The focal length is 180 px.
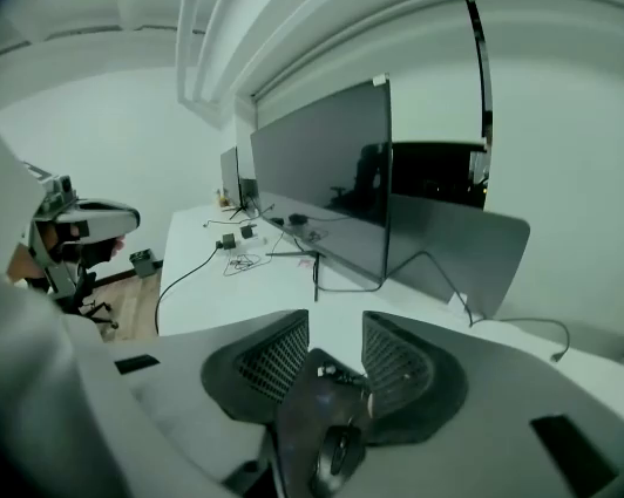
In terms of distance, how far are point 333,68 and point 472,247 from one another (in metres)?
1.025

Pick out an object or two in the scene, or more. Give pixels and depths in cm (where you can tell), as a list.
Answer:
- monitor (326, 165): 34.5 cm
- mouse (337, 451)

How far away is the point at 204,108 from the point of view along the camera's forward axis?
1.753 meters

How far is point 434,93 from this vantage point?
37.9cm

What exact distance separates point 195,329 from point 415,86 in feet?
3.345

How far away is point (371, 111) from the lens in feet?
0.716

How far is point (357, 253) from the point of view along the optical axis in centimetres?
36.8

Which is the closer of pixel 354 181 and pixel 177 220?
pixel 354 181

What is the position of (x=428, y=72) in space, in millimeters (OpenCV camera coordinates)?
(390, -608, 354)

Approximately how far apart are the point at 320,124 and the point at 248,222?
0.924 meters

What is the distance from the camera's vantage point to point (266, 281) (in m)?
0.559

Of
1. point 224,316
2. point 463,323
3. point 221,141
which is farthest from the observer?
point 221,141

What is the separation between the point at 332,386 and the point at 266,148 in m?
0.658

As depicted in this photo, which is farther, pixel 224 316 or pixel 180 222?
pixel 180 222

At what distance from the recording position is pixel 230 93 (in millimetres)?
1349

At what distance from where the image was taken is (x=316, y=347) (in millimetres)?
346

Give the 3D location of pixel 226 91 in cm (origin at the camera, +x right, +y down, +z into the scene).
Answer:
(-100.1, -168.1, 144.8)

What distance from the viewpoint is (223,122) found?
1738 mm
